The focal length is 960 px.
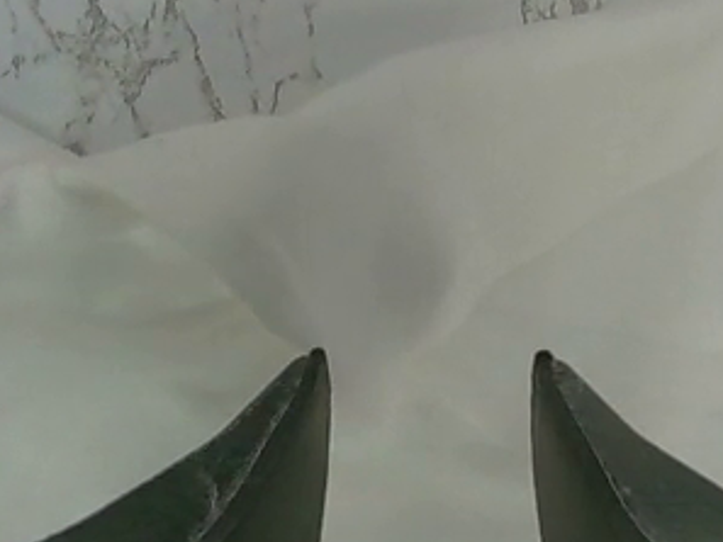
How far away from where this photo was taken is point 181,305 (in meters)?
0.175

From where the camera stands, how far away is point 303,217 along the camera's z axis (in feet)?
0.605

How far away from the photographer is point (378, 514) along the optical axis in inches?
7.78

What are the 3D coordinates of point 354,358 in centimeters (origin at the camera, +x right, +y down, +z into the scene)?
(-0.1, 1.7, 19.2)

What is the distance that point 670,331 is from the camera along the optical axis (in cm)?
23.0

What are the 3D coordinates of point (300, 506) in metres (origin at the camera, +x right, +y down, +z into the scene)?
(-0.007, 0.028, 0.116)

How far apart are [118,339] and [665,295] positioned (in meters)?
0.130

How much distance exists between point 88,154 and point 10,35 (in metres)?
0.023

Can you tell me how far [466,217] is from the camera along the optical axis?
0.201m

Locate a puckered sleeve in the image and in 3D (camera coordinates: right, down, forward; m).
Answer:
(471, 151), at (0.023, -0.025, 0.200)

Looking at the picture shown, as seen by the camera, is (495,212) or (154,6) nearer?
(154,6)

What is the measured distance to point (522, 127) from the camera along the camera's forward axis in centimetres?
20.5

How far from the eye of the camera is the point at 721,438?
0.242 metres

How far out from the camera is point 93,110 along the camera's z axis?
166 millimetres

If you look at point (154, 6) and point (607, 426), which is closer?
point (607, 426)

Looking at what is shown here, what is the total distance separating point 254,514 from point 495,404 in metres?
0.125

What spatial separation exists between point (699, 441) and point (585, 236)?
66 mm

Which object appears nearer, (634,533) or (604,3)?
(634,533)
